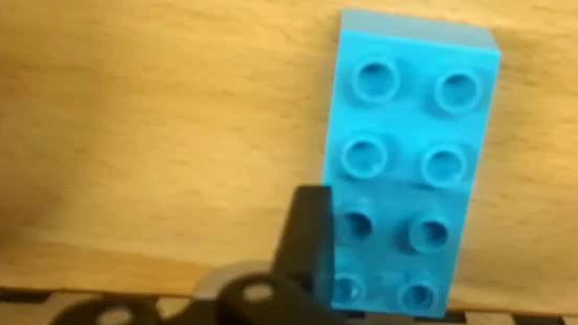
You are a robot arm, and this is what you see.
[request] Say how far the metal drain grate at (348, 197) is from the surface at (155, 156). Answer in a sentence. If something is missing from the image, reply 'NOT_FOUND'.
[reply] NOT_FOUND
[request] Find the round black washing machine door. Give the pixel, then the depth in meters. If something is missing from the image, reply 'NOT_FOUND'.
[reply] NOT_FOUND
